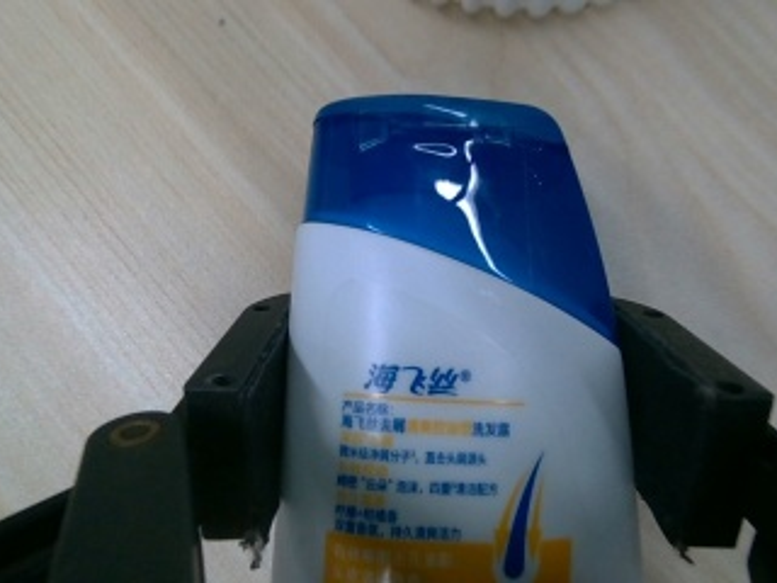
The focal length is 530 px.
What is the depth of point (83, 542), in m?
0.050
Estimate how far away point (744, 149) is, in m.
0.117
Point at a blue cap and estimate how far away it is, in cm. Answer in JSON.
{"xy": [443, 173], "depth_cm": 7.3}
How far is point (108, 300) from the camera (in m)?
0.113
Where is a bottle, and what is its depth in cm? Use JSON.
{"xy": [457, 440], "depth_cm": 6.7}
